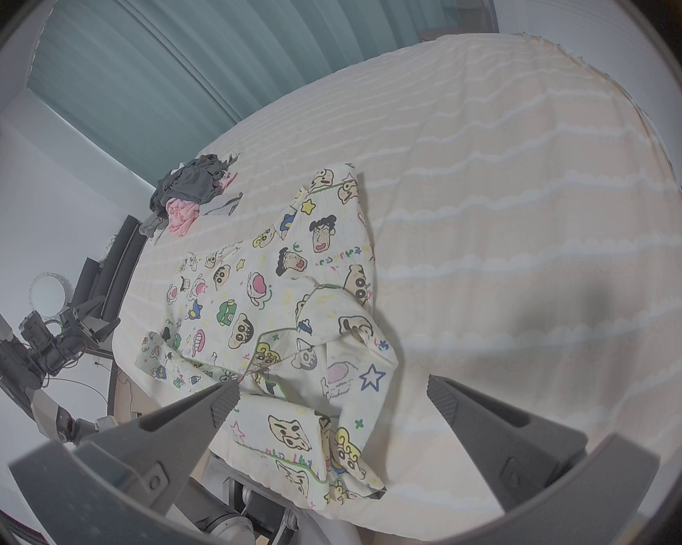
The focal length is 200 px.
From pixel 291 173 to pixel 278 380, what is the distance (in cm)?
40.7

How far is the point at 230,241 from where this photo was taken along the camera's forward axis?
40.7 cm

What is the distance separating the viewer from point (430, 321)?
0.627 ft

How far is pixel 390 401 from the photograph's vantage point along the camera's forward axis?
0.174 meters

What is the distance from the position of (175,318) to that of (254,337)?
29.0cm

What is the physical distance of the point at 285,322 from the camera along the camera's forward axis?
10.21 inches

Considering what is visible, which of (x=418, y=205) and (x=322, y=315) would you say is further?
(x=418, y=205)

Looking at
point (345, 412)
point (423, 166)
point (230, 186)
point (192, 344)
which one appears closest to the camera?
point (345, 412)

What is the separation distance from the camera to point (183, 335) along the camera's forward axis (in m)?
0.328

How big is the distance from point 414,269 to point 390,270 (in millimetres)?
28

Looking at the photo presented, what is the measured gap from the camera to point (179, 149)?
4.676ft

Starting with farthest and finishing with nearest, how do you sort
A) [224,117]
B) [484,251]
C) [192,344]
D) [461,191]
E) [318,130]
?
[224,117], [318,130], [192,344], [461,191], [484,251]

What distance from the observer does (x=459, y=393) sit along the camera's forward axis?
0.067 m

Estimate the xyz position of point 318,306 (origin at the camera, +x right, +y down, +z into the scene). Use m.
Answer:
(-0.023, 0.036, 0.213)

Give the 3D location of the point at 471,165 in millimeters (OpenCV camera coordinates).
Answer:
(176, -144, 229)

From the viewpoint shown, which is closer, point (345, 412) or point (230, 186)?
point (345, 412)

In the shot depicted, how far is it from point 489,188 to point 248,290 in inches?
14.61

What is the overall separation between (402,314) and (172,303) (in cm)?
52.9

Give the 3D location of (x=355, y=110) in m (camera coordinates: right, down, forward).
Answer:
(0.043, -0.431, 0.454)

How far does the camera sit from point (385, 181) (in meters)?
0.296

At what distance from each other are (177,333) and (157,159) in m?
2.376

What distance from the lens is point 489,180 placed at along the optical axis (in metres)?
0.208
